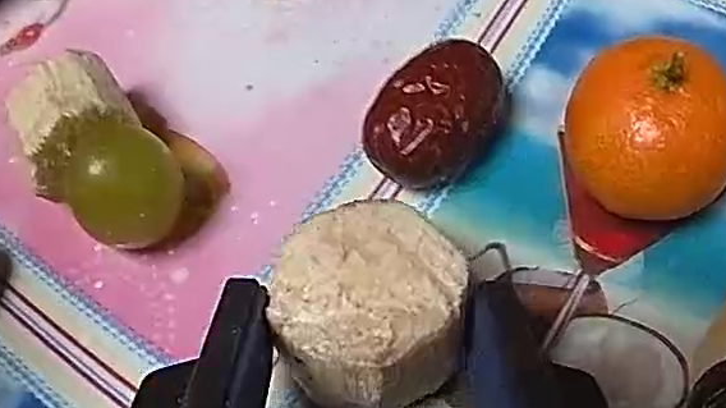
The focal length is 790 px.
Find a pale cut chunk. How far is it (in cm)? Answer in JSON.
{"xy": [366, 320], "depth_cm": 11.0}
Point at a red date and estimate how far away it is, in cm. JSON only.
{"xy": [431, 109], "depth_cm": 14.6}
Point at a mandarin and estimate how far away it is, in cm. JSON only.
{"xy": [655, 125], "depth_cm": 12.8}
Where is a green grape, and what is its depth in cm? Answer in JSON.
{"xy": [124, 186], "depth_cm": 14.2}
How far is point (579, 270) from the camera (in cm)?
14.0
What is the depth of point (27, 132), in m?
0.150
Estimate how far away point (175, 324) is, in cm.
14.5
